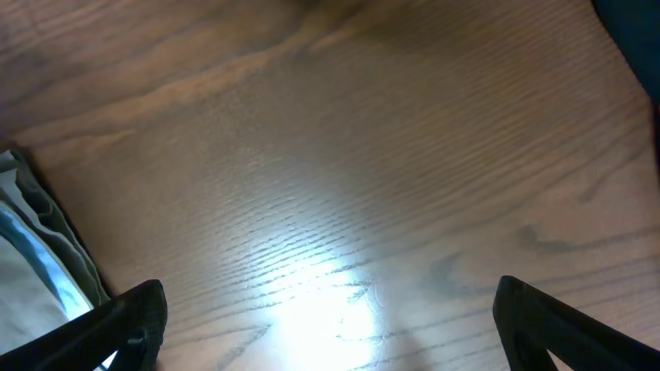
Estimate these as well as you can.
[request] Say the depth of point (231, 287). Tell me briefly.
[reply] Approximately 26.6 centimetres.
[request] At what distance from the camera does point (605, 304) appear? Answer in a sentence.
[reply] It's about 26.9 centimetres away.
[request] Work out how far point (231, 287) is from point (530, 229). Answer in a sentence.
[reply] It's about 23.8 centimetres.
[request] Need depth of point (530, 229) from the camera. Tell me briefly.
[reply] 25.6 centimetres.
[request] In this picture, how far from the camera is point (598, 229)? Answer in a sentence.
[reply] I'd estimate 25.6 centimetres.
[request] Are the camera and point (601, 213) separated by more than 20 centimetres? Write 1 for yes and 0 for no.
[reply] 1
